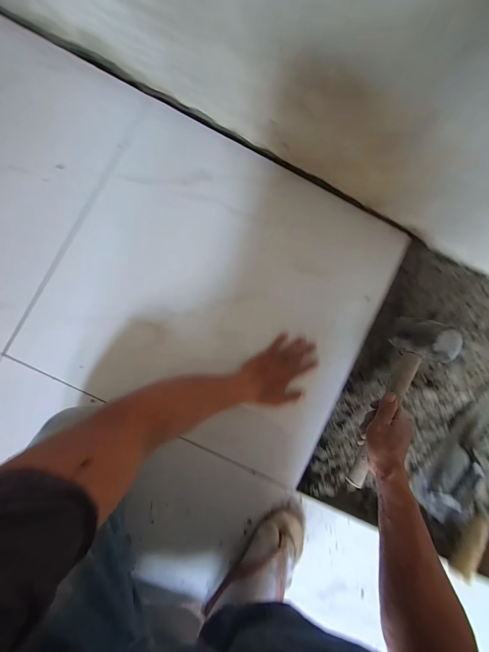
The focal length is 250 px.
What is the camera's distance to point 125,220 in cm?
51.2

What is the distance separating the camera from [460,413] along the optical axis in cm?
59.1

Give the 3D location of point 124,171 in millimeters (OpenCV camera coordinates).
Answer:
(-235, -303, 499)

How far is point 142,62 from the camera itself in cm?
45.3

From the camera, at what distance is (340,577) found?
509 mm

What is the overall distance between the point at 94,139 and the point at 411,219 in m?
0.633

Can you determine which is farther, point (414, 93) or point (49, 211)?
point (49, 211)

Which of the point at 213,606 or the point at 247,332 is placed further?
the point at 247,332

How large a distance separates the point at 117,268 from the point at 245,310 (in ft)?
1.457

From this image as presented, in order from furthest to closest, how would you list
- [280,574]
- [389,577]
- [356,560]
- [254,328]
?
[254,328], [356,560], [280,574], [389,577]

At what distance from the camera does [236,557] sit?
1.583 feet

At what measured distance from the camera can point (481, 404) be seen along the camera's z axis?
1.940ft

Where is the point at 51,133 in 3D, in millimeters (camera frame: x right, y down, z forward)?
(-367, -366, 485)

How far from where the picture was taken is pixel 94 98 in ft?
1.624

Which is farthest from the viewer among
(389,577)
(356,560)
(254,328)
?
(254,328)

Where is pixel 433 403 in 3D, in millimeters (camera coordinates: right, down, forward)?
(414, 171, 556)

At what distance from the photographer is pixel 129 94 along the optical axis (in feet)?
1.661

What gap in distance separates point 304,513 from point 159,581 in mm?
299

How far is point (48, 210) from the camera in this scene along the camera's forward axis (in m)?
0.482

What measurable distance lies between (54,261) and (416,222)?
2.280ft

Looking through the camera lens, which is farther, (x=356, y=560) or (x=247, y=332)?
(x=247, y=332)

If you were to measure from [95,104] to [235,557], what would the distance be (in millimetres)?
913

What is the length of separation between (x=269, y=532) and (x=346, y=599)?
8.85 inches
